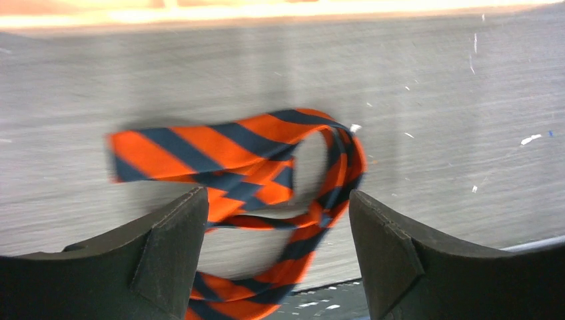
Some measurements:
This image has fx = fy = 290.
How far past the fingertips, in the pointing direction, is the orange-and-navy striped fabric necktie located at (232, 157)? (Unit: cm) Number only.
8.4
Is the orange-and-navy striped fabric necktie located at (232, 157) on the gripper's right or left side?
left
